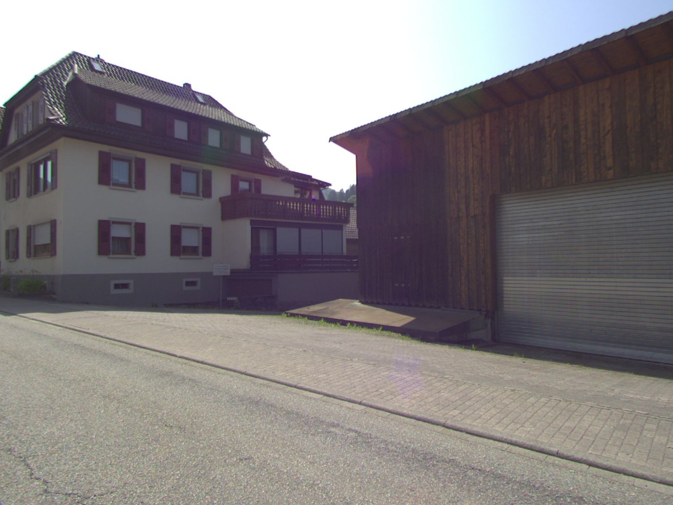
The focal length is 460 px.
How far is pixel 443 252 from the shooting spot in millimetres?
15000

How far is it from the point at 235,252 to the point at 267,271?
7.91 ft

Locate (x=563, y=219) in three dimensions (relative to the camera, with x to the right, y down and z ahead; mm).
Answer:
(6078, -862, 12400)

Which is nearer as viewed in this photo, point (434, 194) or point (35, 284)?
point (434, 194)

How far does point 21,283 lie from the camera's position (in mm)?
17961

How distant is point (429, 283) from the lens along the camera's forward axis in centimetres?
1542

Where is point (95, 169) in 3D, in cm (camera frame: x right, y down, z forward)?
(-1052, -349, 1960)

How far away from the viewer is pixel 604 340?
11612mm

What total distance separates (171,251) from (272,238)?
17.3 feet

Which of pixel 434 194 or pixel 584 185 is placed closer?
pixel 584 185

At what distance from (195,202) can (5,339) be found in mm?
15219

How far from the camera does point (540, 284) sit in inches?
506

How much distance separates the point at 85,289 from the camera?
750 inches

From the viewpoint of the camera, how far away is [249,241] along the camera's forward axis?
23.4 m

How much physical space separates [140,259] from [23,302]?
5.30 metres

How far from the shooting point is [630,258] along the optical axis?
11.2 metres

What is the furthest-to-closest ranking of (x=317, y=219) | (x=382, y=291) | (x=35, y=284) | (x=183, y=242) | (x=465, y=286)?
(x=317, y=219) > (x=183, y=242) > (x=35, y=284) > (x=382, y=291) > (x=465, y=286)

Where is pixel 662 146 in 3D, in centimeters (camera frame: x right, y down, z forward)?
(726, -229, 1037)

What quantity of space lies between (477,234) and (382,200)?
4.22 metres

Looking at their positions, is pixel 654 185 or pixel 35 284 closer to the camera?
pixel 654 185

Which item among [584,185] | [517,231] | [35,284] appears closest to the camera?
[584,185]

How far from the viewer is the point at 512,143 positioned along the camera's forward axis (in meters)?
13.1

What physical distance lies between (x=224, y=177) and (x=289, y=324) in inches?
499
